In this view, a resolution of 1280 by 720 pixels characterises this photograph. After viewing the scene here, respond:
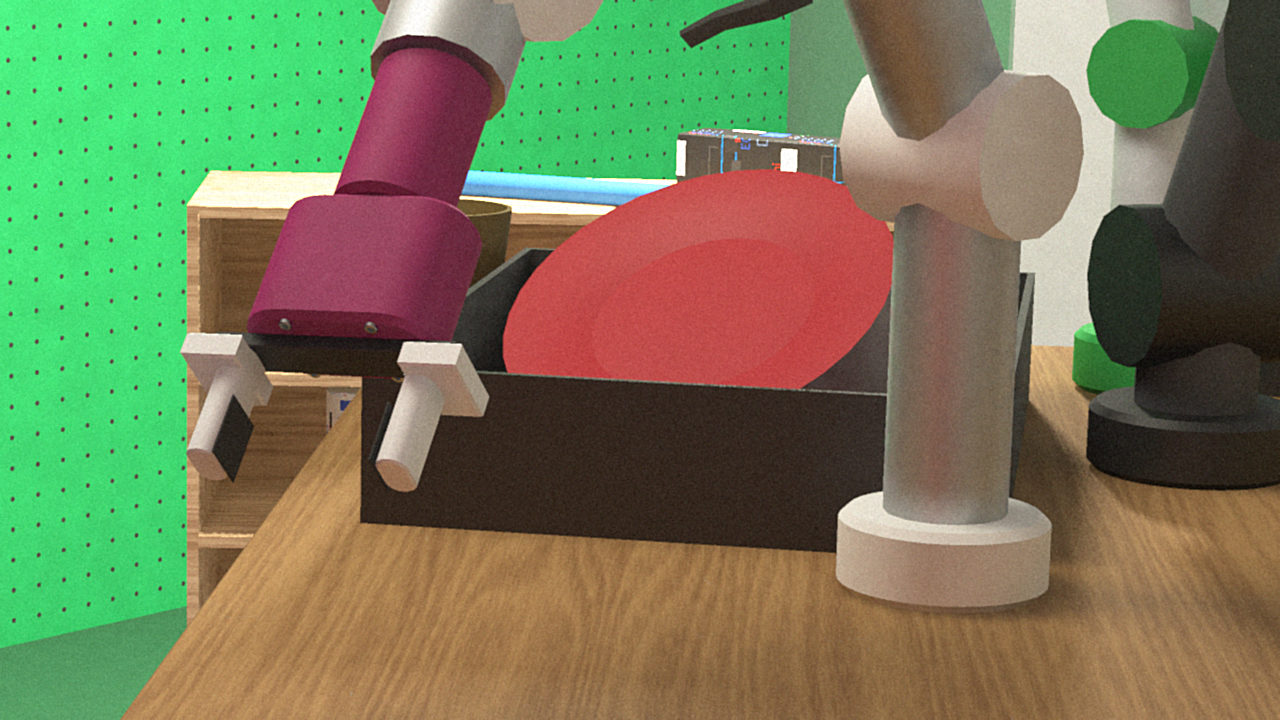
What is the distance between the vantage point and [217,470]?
43.24 inches

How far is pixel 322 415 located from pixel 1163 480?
1.923 m

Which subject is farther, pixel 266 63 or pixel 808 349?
pixel 266 63

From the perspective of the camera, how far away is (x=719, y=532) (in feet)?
4.654

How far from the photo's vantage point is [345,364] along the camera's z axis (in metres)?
1.109

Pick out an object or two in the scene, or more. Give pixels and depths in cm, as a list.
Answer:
- plate (708,285): 161.4 cm

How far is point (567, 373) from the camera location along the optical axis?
158.2 centimetres

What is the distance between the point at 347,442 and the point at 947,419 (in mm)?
422

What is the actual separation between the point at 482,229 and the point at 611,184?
4.426 feet

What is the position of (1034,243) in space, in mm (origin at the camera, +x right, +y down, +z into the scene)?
(650, -192, 5065)

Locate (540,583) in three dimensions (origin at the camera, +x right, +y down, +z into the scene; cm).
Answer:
(-4.3, 9.8, 134.3)

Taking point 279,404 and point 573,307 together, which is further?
point 279,404

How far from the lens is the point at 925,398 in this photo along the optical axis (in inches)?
51.77

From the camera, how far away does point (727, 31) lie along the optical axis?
5598 millimetres

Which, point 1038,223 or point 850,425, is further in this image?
point 850,425

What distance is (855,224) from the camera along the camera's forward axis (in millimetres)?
1603

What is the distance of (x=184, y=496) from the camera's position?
4.786m

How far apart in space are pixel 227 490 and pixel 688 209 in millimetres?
1743
